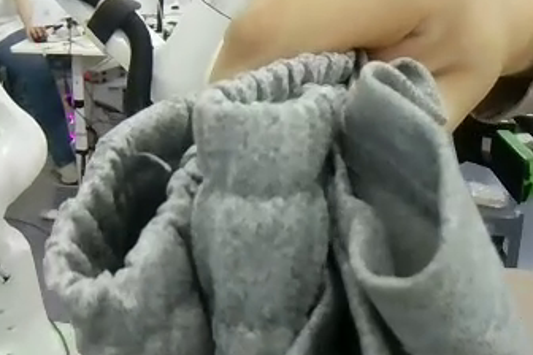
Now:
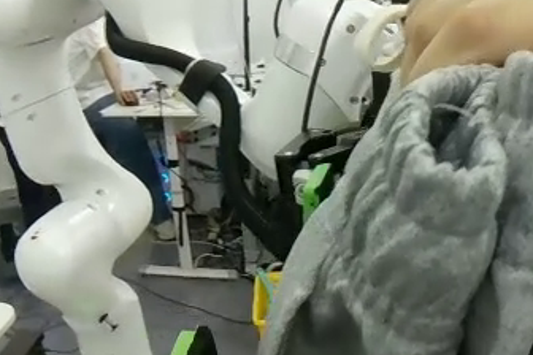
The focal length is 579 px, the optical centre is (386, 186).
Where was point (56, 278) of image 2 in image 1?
out of view
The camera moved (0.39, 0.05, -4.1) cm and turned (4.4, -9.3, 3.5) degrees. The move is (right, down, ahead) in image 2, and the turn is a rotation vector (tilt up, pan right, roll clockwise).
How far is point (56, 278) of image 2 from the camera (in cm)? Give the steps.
Match in image 1: out of view, so can't triangulate
Depth by eye ≈ 61.2 cm
